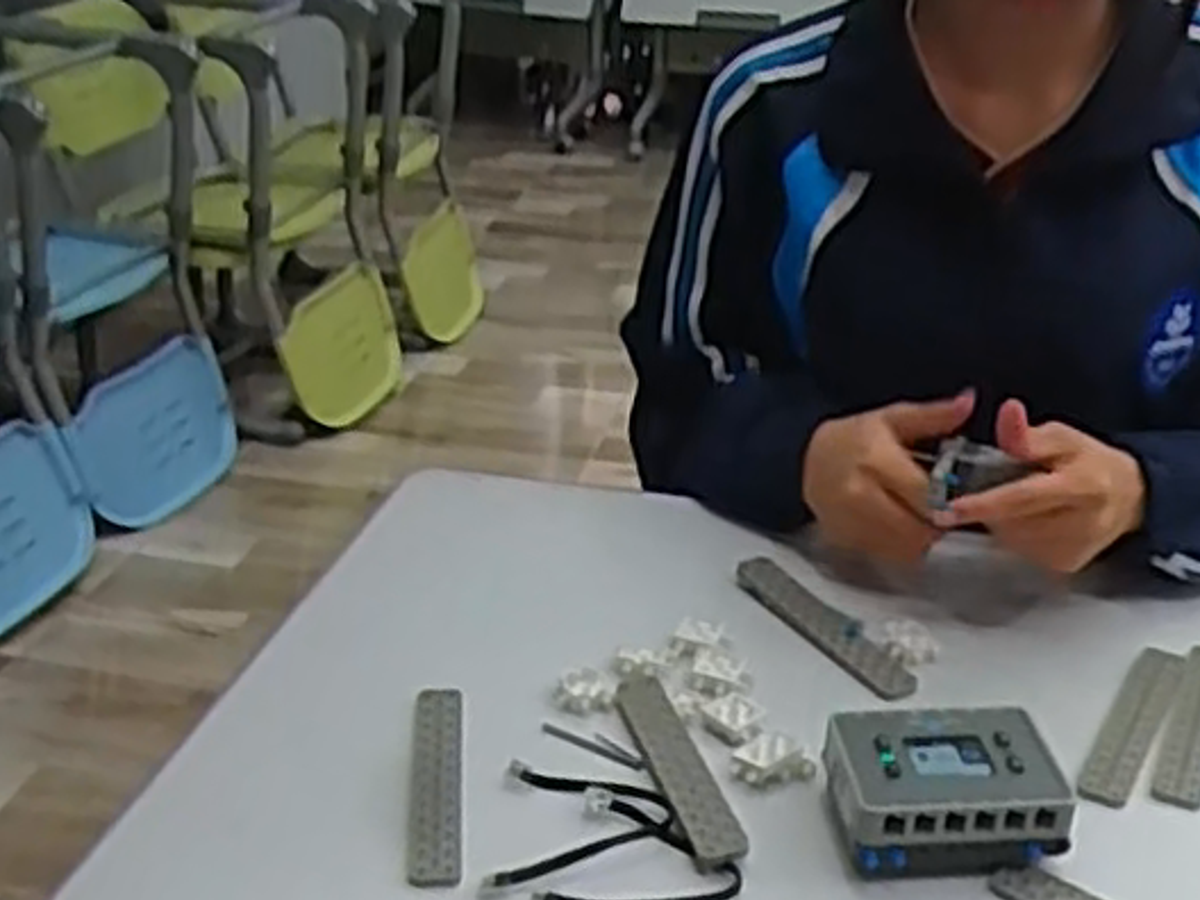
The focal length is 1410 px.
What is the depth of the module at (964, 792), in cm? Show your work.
Edge pixels: (826, 794), (1074, 794)
Real size ≈ 11.9 cm
Size in the image = 1074 - 826 = 248 px
Distance = focal length × real size / size in the image = 1410 × 11.9 / 248 = 67.7 cm
